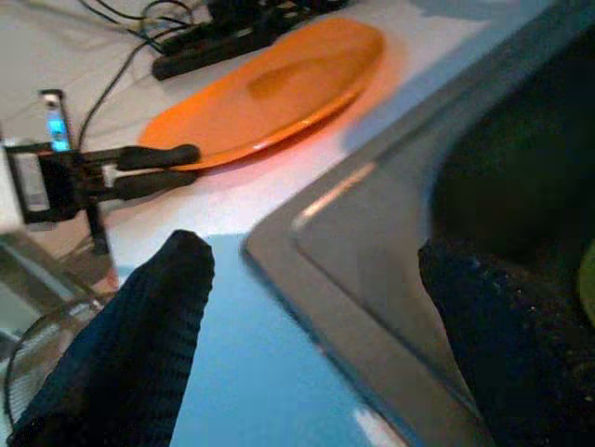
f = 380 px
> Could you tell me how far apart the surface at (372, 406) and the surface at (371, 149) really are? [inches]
5.2 inches.
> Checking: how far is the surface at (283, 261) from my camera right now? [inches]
6.5 inches.
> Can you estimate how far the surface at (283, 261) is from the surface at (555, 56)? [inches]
7.8 inches.
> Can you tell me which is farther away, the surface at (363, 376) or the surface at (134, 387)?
The surface at (363, 376).
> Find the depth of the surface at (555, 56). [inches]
8.4 inches.
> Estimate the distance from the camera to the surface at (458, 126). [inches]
7.7 inches.
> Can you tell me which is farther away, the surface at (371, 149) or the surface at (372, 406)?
The surface at (371, 149).
